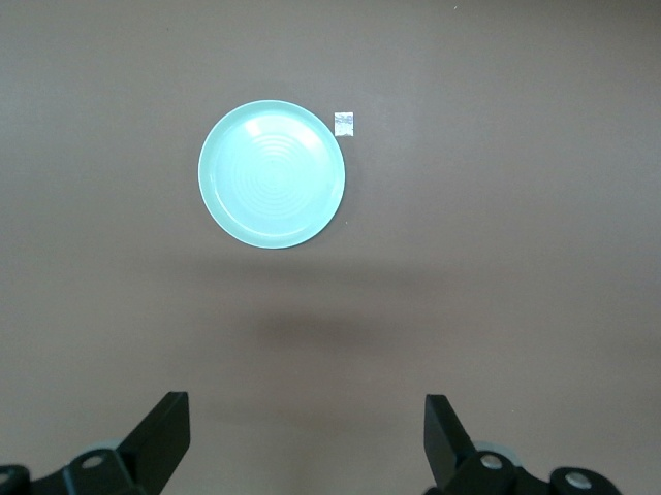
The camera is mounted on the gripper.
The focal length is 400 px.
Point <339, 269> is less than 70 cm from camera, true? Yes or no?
Yes
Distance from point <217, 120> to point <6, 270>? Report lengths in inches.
13.9 in
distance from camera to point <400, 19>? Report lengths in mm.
486 mm
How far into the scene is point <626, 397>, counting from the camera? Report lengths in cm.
57.4 cm
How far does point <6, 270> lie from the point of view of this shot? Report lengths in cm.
53.7 cm
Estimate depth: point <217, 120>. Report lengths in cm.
50.6 cm
